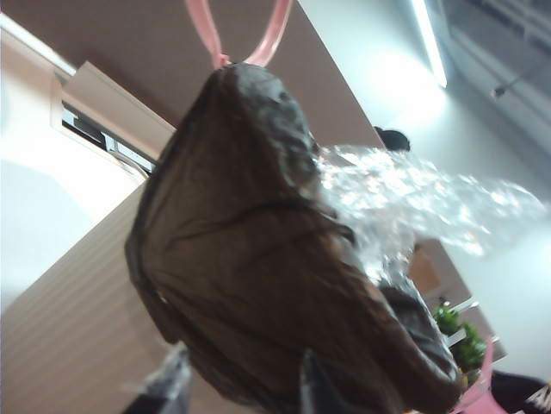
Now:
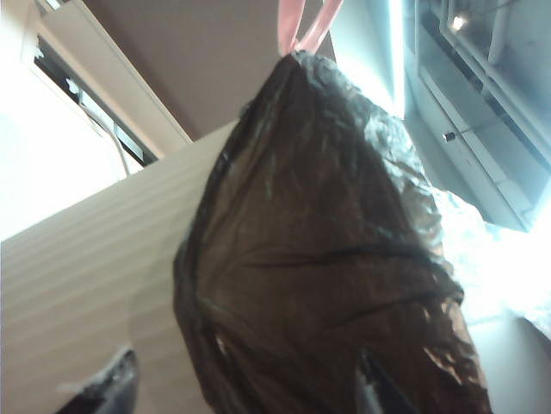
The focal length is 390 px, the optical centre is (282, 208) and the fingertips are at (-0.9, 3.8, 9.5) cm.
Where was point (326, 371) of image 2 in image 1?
[243, 304]
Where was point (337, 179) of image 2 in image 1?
[234, 160]
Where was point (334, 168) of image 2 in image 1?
[232, 152]
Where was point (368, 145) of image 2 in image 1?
[257, 129]
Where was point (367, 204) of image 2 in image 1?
[256, 174]
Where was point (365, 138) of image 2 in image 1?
[255, 124]
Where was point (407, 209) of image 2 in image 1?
[287, 171]
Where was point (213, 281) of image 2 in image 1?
[155, 255]
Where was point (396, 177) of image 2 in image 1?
[276, 148]
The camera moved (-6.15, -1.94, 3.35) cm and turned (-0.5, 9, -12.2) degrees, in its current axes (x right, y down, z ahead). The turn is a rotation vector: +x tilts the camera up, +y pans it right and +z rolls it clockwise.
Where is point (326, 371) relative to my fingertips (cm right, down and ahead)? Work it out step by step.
Same point in image 1: (243, 304)
Lens distortion: small
Corrected for the turn = (243, 304) rotated by (0.5, -9, 12.2) degrees = (160, 286)
Parallax in x = 160 − 326 = -166 px
Pixels from centre = 160 − 282 = -122 px
Depth = (focal length × move right − pixels from centre × move ahead) ÷ parallax = (390 × (-6.15) − (-122) × 3.35) ÷ (-166) = (-2398.5 − (-408.7)) ÷ (-166) = -1989.8 ÷ (-166) = 12.0 cm
Right of the camera = (x − centre x) × depth ÷ focal length = (326 − 282) × 12.0 ÷ 390 = 1.4 cm
Down from the camera = (y − centre y) × depth ÷ focal length = (371 − 208) × 12.0 ÷ 390 = 5.0 cm
From the fingertips = (right, down, depth) − fingertips = (1.4, 5.0, 12.0) − (-0.9, 3.8, 9.5) = (2.3, 1.2, 2.5) cm
Between the fingers? no
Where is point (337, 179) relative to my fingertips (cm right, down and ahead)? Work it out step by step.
Same point in image 1: (234, 160)
Lens distortion: small
Corrected for the turn = (234, 160) rotated by (0.5, -9, 12.2) degrees = (183, 139)
Parallax in x = 183 − 337 = -154 px
Pixels from centre = 183 − 282 = -99 px
Depth = (focal length × move right − pixels from centre × move ahead) ÷ parallax = (390 × (-6.15) − (-99) × 3.35) ÷ (-154) = (-2398.5 − (-331.65)) ÷ (-154) = -2066.85 ÷ (-154) = 13.4 cm
Right of the camera = (x − centre x) × depth ÷ focal length = (337 − 282) × 13.4 ÷ 390 = 1.9 cm
Down from the camera = (y − centre y) × depth ÷ focal length = (179 − 208) × 13.4 ÷ 390 = -1.0 cm
From the fingertips = (right, down, depth) − fingertips = (1.9, -1.0, 13.4) − (-0.9, 3.8, 9.5) = (2.8, -4.8, 3.9) cm
Between the fingers? no
